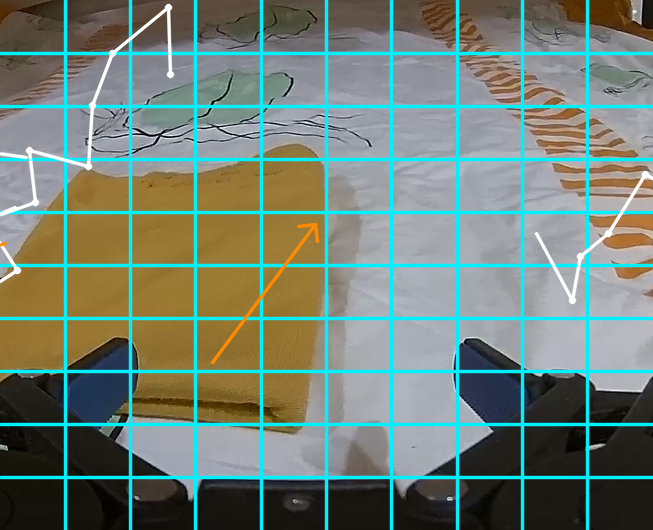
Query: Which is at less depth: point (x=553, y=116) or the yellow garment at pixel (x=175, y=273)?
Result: yellow garment at pixel (x=175, y=273)
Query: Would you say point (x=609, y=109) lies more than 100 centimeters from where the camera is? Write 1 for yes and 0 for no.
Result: 0
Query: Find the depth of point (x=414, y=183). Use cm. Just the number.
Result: 38
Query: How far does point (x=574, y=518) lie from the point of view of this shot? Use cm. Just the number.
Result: 5
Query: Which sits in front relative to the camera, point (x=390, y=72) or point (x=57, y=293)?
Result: point (x=57, y=293)
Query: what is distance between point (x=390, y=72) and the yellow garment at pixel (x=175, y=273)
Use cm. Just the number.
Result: 54
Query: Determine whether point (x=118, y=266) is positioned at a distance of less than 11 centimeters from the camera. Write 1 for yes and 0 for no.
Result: 0
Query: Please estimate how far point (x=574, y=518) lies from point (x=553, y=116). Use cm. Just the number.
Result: 54
